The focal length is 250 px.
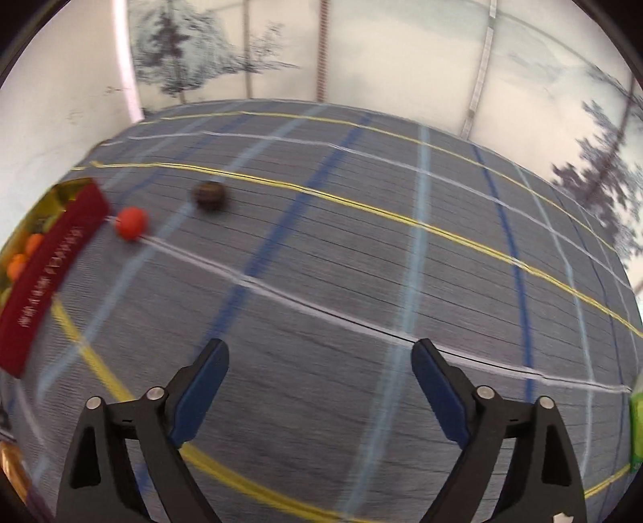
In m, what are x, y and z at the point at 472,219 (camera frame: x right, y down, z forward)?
(0.155, -0.055, 0.214)

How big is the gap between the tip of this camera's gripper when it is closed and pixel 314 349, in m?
0.008

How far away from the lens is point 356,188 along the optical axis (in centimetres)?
22.8

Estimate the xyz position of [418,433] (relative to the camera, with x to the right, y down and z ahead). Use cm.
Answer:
(5.2, 8.5, 10.3)

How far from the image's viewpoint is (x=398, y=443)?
0.101m

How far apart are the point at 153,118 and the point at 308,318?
2.347ft

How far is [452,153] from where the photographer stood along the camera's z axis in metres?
0.317

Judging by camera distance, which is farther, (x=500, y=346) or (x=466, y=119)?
(x=466, y=119)

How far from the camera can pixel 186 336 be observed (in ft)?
0.433

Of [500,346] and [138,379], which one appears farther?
[500,346]

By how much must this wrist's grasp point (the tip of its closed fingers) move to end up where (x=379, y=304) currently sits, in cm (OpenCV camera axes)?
(3.6, -1.7, 2.3)

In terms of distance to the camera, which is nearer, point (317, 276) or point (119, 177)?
point (317, 276)

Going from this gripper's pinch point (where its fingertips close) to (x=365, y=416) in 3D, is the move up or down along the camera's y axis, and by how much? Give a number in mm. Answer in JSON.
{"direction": "down", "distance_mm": 37}

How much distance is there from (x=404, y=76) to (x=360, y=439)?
84.4cm

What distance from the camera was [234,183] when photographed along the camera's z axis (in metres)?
0.229

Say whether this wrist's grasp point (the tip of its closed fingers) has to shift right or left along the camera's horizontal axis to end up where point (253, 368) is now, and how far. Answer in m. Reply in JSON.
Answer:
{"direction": "left", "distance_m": 0.037}

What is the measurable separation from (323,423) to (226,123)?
1.481 feet

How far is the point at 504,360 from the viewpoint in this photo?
126mm

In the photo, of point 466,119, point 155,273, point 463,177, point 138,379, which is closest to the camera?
point 138,379

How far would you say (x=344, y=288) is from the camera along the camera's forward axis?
15.9 centimetres

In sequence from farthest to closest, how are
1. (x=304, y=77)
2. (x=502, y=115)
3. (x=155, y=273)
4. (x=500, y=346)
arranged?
(x=304, y=77), (x=502, y=115), (x=155, y=273), (x=500, y=346)

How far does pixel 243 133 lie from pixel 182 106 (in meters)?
0.418

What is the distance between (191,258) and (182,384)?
0.402 feet

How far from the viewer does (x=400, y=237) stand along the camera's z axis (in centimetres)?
19.0

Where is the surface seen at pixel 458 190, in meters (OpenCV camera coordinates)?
(0.162, -0.097, 0.246)

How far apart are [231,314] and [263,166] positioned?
0.178m

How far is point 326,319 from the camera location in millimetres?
145
